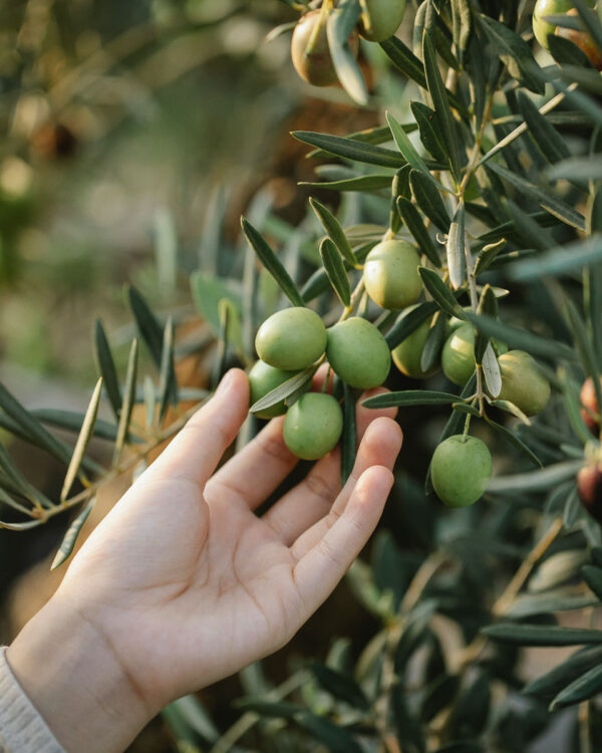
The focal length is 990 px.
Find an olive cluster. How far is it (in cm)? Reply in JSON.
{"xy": [372, 368], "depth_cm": 33.3}
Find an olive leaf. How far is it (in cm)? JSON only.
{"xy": [82, 440], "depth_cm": 36.2}
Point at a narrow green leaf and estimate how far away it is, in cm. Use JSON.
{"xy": [440, 105], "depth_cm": 31.9}
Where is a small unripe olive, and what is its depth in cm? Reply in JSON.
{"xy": [319, 51], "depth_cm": 34.5}
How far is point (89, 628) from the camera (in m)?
0.37
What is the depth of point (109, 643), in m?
0.37
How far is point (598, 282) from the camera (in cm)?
27.0
